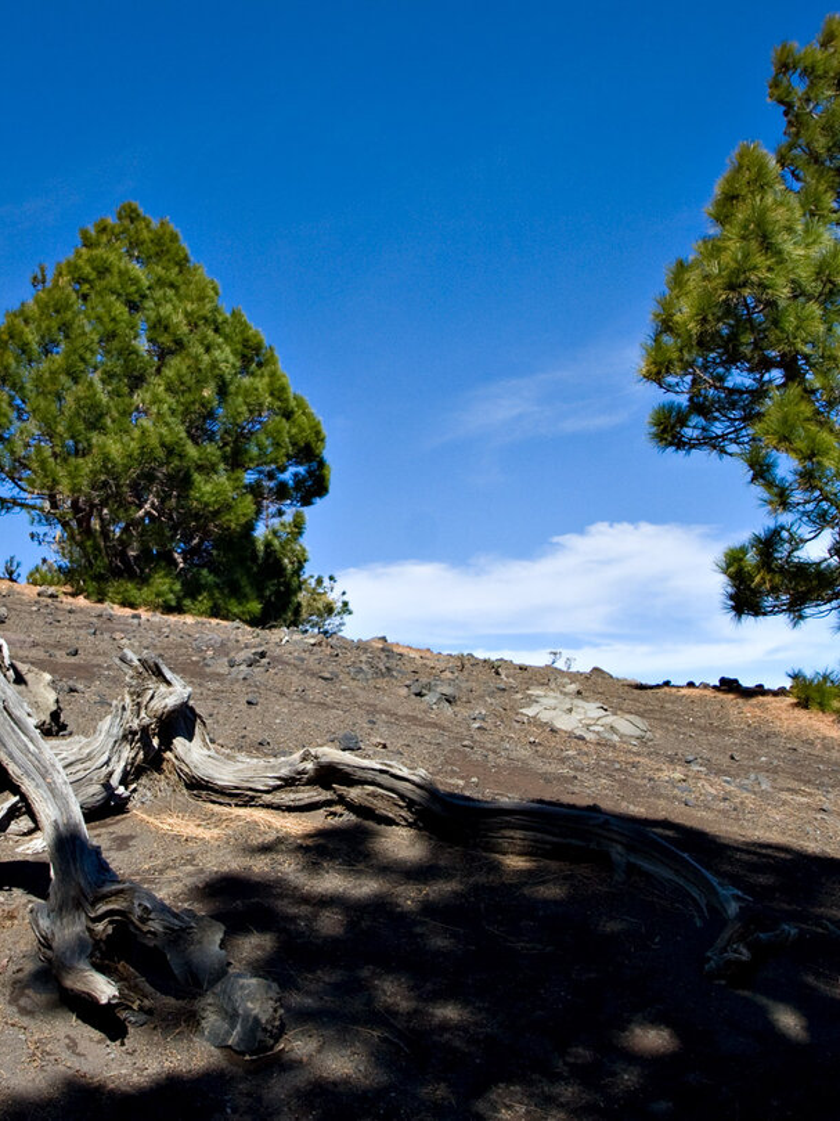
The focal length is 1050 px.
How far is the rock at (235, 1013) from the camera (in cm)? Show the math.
Edge pixels: (199, 1013), (283, 1013)
Actual size ≈ 27.7 cm
Size in pixels = 283 − 199 = 84 px
Distance from the camera = focal length × actual size ÷ size in pixels = 1050 × 27.7 ÷ 84 = 346.2 cm
